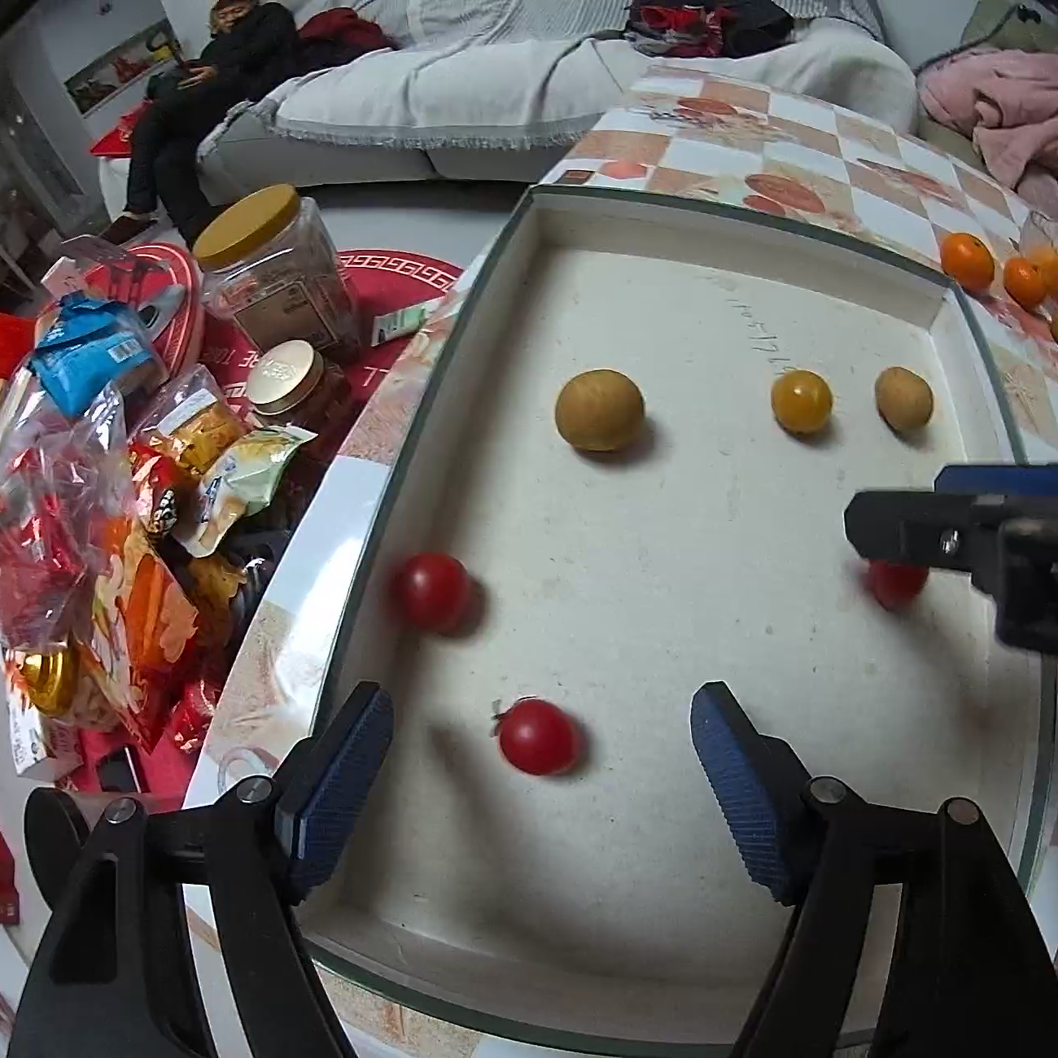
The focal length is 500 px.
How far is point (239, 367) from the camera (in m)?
0.489
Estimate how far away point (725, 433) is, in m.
0.161
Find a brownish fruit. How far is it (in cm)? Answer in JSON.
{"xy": [904, 398], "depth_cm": 14.1}
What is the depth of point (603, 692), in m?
0.136
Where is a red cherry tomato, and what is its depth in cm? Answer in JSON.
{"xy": [538, 736], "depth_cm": 11.6}
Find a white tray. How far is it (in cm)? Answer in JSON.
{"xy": [592, 909], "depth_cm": 11.4}
